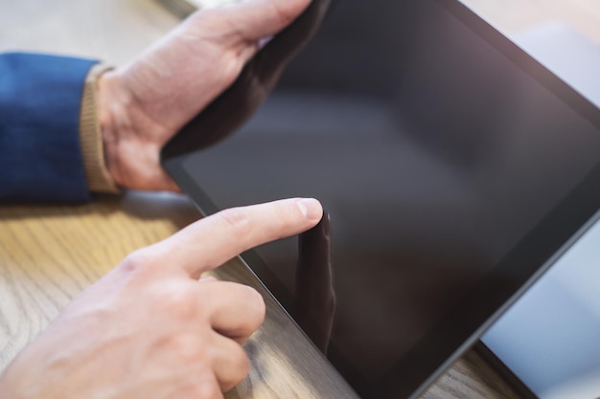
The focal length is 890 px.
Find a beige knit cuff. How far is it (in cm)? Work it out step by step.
Position in the image: (94, 136)
Edge pixels: (90, 69), (98, 191)
Size in the image = sqrt((98 - 90)^2 + (191 - 69)^2) = 122 px
Real size ≈ 7.5 cm
Depth = focal length * real size / size in the image = 890 * 7.5 / 122 = 54.7 cm
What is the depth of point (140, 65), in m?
0.56
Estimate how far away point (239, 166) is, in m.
0.51
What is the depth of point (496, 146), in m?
0.43
